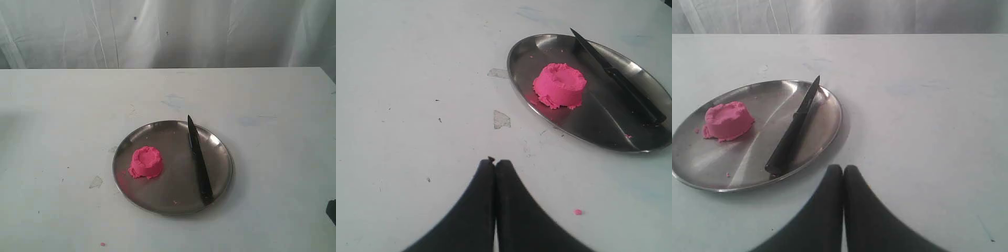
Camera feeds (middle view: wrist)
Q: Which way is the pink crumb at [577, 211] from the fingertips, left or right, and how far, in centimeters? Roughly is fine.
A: 8 centimeters right
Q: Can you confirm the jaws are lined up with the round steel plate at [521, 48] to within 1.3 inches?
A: no
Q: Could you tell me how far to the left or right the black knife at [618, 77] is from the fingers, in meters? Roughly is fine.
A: 0.18 meters right
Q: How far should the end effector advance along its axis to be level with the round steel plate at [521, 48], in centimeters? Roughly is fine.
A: roughly 36 centimeters
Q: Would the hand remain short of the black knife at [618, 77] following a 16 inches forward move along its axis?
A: no
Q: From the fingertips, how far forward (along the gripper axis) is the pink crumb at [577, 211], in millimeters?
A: roughly 118 millimeters
